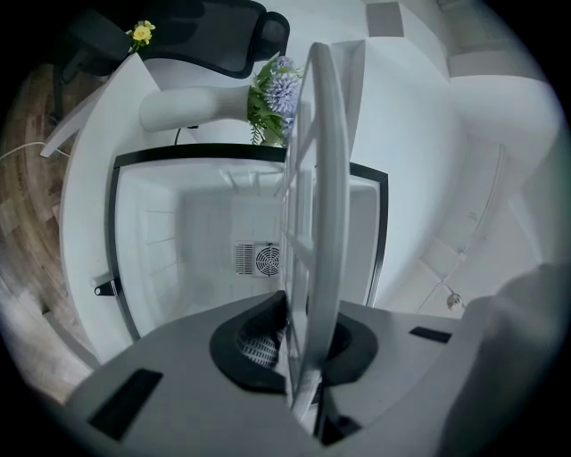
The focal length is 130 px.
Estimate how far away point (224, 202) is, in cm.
33.0
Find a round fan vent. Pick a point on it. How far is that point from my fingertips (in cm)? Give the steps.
Where the fingertips would meet: at (294, 287), depth ~ 11.0 cm
Round fan vent: at (267, 260), depth ~ 36.0 cm
Ahead = object depth - fingertip depth = 36.0 - 11.0 = 25.0 cm
Right of the fingertips ~ -5.8 cm
Down from the fingertips ~ 4.1 cm
Distance = sqrt(ahead**2 + right**2 + down**2) = sqrt(25.0**2 + (-5.8)**2 + 4.1**2) = 26.0 cm
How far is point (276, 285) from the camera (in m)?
0.37
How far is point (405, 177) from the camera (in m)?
0.72
